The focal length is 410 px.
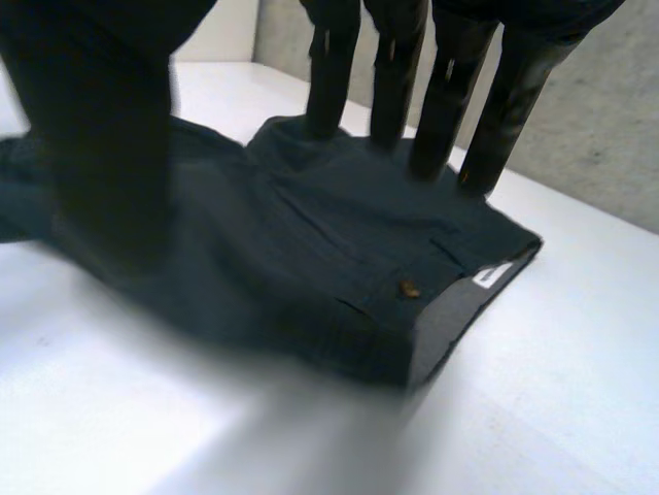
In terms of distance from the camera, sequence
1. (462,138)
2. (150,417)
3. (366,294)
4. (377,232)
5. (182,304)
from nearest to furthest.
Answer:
(150,417) → (182,304) → (366,294) → (377,232) → (462,138)

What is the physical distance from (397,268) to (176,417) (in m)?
0.221

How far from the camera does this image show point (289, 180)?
0.432 m

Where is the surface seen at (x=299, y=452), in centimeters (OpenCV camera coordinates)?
(-1.4, 11.0, 21.4)

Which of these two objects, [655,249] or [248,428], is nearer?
[248,428]

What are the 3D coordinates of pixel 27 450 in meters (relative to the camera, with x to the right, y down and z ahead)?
(-0.139, 0.096, 0.187)

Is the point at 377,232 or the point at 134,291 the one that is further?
the point at 377,232

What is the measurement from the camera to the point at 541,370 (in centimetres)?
30.5

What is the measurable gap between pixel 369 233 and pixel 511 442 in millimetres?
214

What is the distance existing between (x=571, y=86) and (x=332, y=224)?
20.08 inches

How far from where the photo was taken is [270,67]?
99.4cm

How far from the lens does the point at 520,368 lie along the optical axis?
302 mm

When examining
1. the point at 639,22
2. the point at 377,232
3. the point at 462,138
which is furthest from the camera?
the point at 462,138

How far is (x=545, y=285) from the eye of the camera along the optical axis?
41.4 cm

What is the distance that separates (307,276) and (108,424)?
167 mm

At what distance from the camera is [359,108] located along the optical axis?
847mm

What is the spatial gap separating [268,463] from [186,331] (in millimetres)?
100

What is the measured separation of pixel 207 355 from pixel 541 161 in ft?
2.194

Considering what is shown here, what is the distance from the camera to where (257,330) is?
27.2 centimetres

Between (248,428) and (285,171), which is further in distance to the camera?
(285,171)

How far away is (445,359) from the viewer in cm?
29.3

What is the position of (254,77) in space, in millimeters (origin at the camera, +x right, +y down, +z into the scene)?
(-151, -353, 860)

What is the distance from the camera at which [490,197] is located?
23.08 inches
